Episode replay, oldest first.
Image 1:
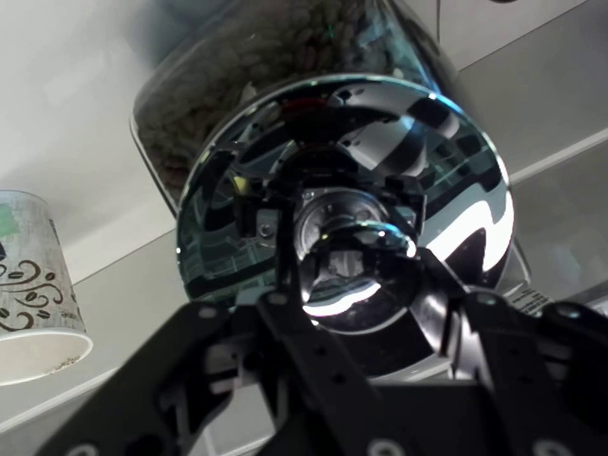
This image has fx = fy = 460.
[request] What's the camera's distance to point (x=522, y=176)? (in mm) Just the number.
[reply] 366
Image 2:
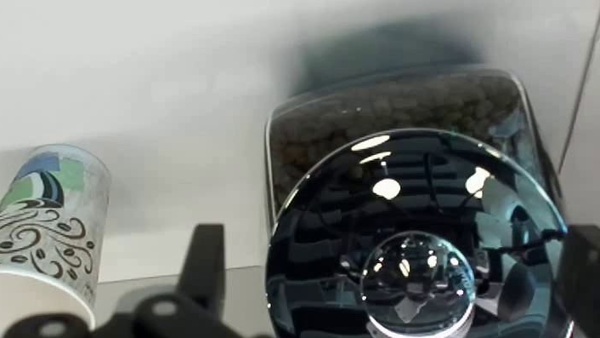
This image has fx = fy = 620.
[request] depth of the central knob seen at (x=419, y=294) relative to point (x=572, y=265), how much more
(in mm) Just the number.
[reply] 91
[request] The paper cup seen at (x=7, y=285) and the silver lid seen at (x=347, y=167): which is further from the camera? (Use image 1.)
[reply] paper cup
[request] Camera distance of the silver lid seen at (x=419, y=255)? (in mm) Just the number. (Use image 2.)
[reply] 249
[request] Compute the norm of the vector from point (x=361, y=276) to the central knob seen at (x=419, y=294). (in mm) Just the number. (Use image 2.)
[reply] 24
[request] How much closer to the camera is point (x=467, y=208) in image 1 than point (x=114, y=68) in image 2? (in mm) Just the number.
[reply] 180
